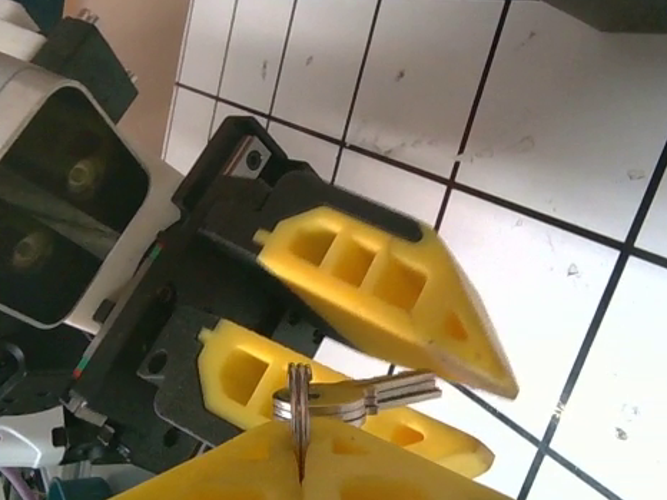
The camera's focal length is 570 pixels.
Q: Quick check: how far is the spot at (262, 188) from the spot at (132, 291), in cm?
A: Approximately 4.3 cm.
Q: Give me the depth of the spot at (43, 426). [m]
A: Approximately 0.370 m.
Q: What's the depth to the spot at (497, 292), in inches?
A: Approximately 11.6 in.
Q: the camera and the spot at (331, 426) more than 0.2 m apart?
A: No.
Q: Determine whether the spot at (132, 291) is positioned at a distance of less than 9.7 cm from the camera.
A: No.
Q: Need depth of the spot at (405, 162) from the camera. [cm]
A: Approximately 34.6 cm.
